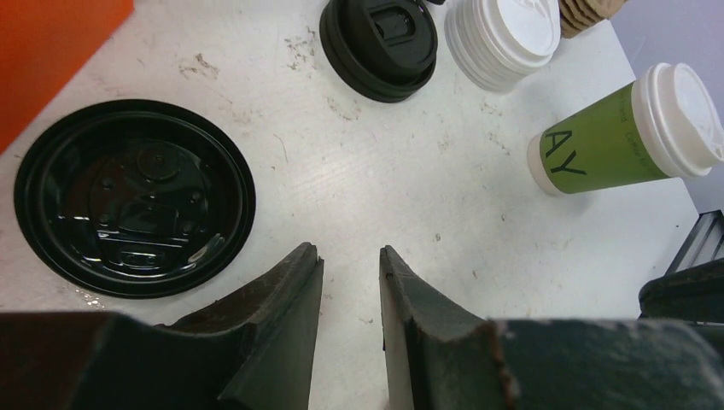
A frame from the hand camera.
[request] Someone faces the lens and wants the black lid at pixel 137,201. Starting from the white lid at pixel 531,20, which way should they reach, their right or left?
[reply] right
[request] A curtain drawn across the picture starting from the right side would cover which first, the black lid at pixel 137,201 or the white lid at pixel 531,20?
[reply] the white lid
